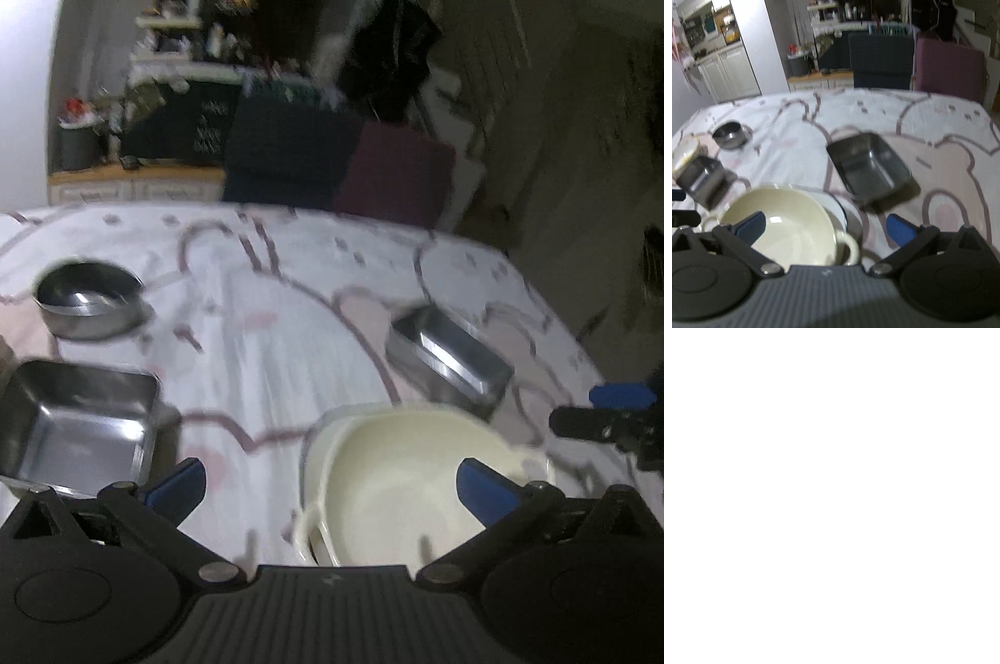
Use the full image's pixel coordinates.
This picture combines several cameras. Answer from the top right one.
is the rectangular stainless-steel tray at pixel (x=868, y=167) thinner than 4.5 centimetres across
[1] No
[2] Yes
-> [1] No
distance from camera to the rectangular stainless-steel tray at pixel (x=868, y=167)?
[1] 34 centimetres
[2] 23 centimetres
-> [1] 34 centimetres
